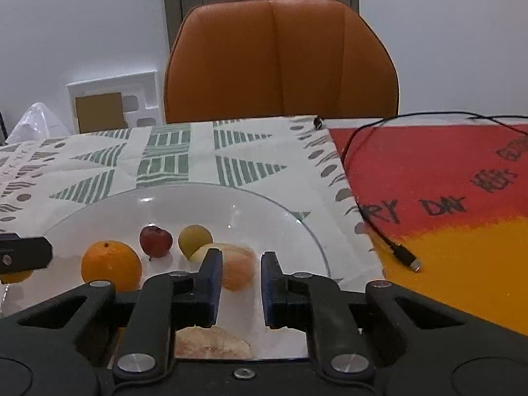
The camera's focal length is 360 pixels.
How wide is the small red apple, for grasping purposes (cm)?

2.6

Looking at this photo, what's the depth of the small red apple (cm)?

26.2

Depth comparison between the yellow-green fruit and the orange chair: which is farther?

orange chair

